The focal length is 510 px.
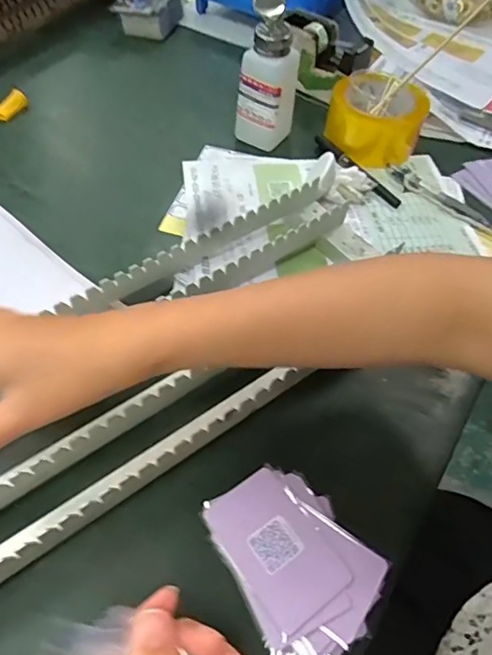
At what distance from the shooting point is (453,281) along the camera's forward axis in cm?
31.0

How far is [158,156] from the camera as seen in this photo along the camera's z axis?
58.6cm

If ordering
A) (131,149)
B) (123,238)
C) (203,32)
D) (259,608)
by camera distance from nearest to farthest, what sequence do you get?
(259,608) < (123,238) < (131,149) < (203,32)

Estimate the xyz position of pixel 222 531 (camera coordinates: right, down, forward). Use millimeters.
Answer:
(-15, 130, 322)

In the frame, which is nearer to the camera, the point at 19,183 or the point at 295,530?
the point at 295,530

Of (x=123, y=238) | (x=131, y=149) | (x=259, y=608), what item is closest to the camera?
(x=259, y=608)

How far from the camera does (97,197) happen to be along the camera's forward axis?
1.771 ft

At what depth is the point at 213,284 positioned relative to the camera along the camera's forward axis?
0.429 metres

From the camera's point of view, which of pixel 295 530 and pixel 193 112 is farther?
pixel 193 112

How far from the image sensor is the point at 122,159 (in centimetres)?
57.7

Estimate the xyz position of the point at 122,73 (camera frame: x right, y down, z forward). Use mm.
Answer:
(-173, -355, 697)

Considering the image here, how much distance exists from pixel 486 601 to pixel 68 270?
458 mm

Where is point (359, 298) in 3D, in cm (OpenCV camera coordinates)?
(6.9, -1.7, 31.1)

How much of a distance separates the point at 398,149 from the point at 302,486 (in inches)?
16.97

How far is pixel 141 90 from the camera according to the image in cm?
68.1

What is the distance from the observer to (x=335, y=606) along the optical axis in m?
0.301

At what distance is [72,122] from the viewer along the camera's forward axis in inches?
24.07

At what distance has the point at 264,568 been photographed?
1.022 feet

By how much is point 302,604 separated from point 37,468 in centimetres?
18.5

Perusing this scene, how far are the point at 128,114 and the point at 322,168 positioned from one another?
0.273 meters

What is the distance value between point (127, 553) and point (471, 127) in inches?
24.11

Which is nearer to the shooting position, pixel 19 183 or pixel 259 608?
pixel 259 608

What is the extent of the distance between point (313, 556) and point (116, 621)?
13.5 centimetres
